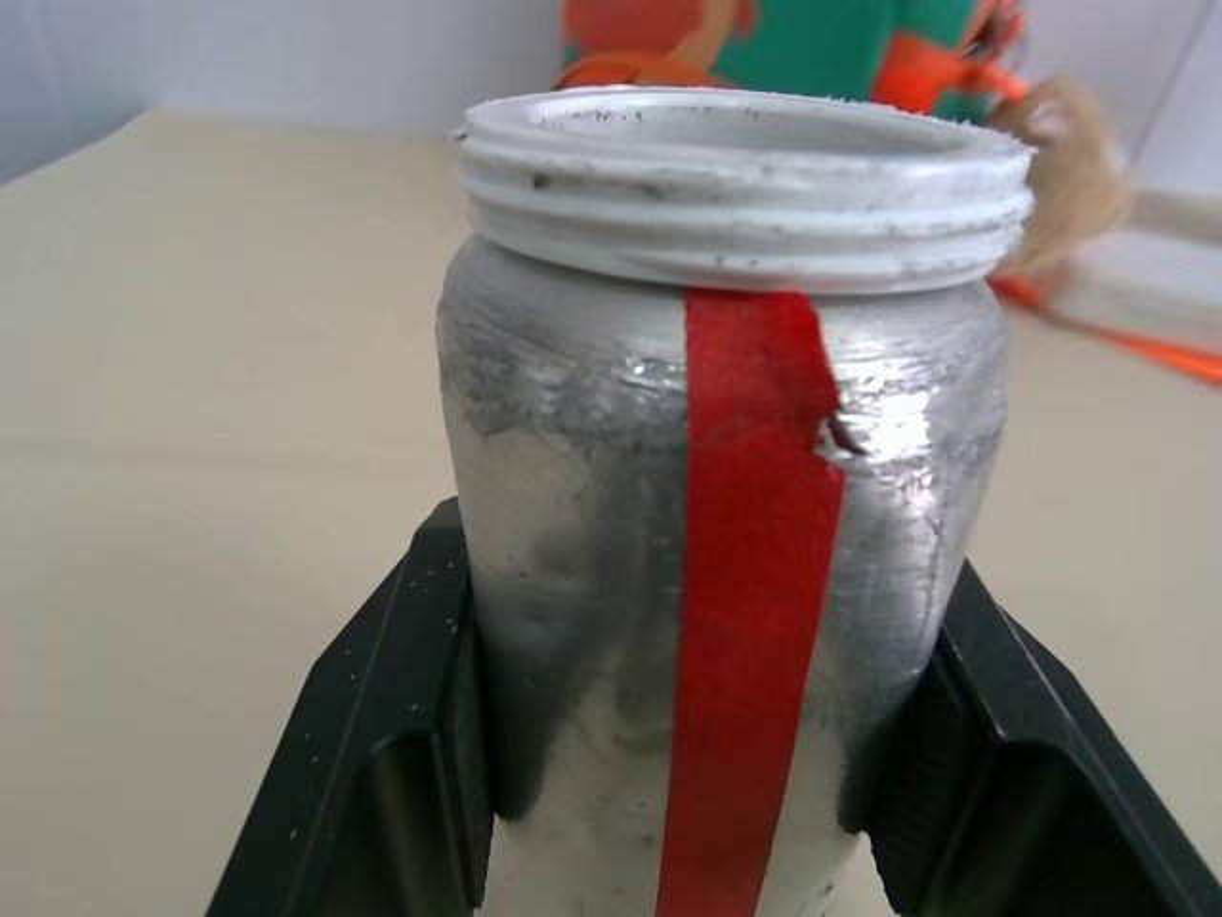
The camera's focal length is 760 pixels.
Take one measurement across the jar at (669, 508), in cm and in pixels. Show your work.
Actual size ≈ 4.1 cm
Opposite edges: (459, 485), (965, 542)
Apparent size = sqrt((965 - 459)^2 + (542 - 485)^2) = 509 px
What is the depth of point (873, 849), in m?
0.07
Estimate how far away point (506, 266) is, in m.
0.06
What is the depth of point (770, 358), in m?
0.05
